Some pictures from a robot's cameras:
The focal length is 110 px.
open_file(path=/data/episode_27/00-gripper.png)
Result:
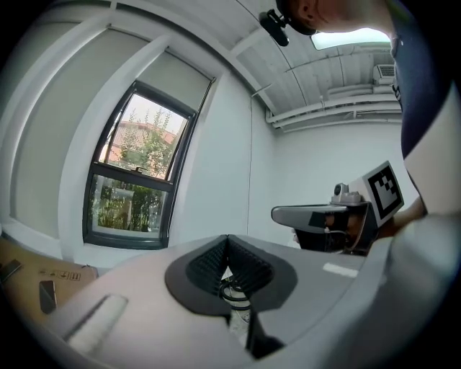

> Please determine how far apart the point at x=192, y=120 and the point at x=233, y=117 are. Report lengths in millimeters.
476 mm or so.
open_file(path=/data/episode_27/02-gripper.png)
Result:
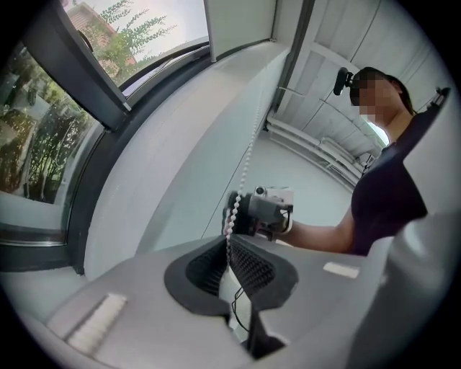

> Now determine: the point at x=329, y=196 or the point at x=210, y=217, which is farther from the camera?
The point at x=329, y=196 is farther.
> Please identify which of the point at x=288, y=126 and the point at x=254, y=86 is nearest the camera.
The point at x=254, y=86 is the nearer one.
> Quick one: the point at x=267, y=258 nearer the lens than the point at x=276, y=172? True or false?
true
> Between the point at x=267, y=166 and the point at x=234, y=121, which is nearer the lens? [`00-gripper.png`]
The point at x=234, y=121 is nearer.
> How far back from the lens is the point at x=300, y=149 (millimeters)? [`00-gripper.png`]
1685 mm.
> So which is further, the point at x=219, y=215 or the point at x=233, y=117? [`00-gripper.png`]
Probably the point at x=233, y=117.
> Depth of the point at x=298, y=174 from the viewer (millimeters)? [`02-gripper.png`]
Roughly 1848 mm from the viewpoint.
